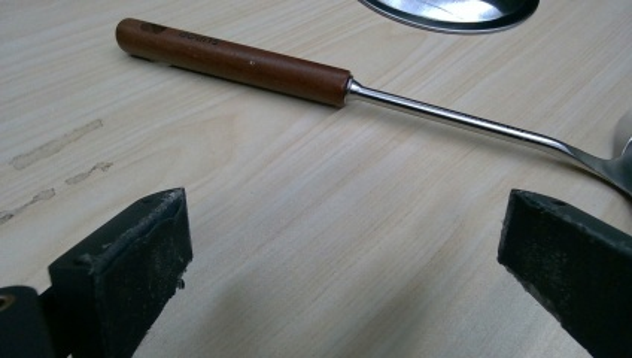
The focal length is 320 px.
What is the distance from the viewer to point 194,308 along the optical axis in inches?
4.41

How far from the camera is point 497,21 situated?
0.698 feet

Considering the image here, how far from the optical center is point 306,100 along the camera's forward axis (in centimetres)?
16.7

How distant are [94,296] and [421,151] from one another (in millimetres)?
136

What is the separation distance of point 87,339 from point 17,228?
0.10 m

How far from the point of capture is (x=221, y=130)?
0.15 meters

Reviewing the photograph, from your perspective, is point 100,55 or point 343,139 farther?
point 100,55

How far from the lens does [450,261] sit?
0.13 metres

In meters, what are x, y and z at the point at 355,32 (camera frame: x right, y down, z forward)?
(0.025, -0.092, 0.202)

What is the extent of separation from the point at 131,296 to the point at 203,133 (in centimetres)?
10.2

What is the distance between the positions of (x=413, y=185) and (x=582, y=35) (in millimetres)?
180

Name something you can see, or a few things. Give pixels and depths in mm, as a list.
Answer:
- brown wooden handle (230,60): 161 mm
- steel shaft (455,115): 154 mm

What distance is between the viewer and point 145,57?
0.565ft

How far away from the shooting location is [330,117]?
0.532 feet

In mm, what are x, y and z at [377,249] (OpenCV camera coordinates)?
(24, 28, 127)

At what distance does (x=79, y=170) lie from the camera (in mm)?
139

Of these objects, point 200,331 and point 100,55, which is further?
point 100,55

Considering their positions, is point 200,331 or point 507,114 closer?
point 200,331
